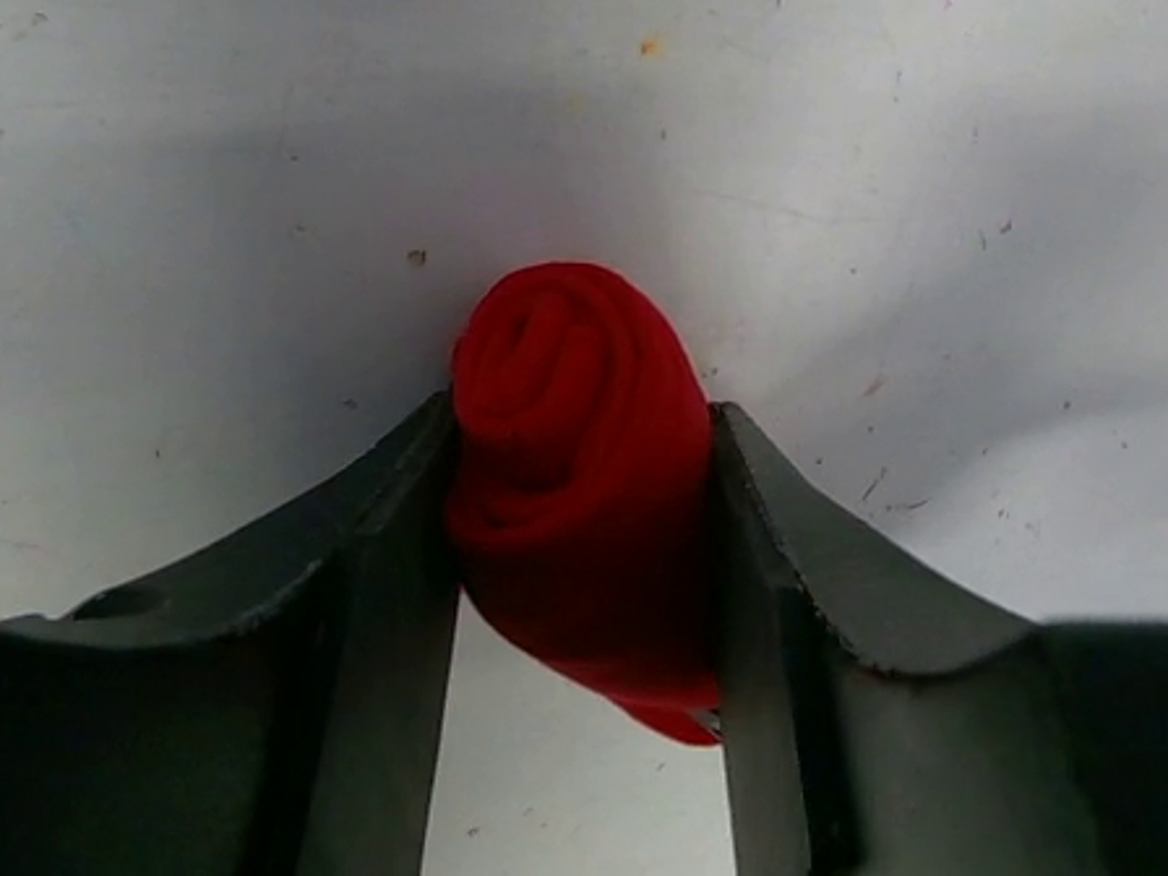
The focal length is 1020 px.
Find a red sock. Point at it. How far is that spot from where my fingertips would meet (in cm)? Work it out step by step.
Where the fingertips would meet: pixel (589, 420), depth ≈ 14.9 cm
Red sock: pixel (577, 527), depth ≈ 12.6 cm
Forward = object depth - fingertip depth = 12.6 - 14.9 = -2.3 cm
Right of the fingertips ≈ -0.1 cm
Down from the fingertips ≈ 1.1 cm
Distance = sqrt(forward^2 + right^2 + down^2) = sqrt((-2.3)^2 + (-0.1)^2 + 1.1^2) = 2.6 cm
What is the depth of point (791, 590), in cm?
8.1
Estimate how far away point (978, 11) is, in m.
0.17
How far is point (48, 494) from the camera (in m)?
0.13
